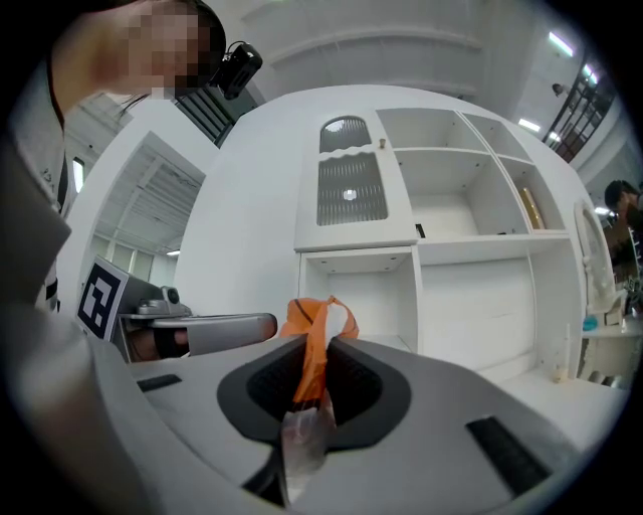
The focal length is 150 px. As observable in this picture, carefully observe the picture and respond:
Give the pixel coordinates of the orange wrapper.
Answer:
(306, 316)

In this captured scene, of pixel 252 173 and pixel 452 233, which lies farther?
pixel 252 173

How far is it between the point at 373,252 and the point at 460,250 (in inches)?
10.81

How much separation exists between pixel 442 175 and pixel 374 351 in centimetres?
68.2

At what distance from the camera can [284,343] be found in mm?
90

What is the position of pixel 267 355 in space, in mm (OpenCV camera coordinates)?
(-29, 53, 69)

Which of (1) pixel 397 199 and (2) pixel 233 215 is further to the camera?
(2) pixel 233 215

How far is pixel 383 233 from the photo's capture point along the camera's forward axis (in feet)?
1.084

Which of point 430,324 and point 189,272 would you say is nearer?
point 430,324

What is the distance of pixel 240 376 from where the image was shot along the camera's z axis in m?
0.047

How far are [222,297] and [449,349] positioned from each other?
1.065m

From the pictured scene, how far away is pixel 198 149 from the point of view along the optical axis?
1165 millimetres

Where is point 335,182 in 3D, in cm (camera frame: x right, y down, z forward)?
(3.8, -21.3, 41.3)

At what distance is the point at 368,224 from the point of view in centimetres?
34.7

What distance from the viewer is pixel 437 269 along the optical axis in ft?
1.580

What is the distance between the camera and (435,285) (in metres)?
0.470

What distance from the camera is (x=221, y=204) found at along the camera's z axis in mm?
1002

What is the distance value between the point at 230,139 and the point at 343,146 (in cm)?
195.4
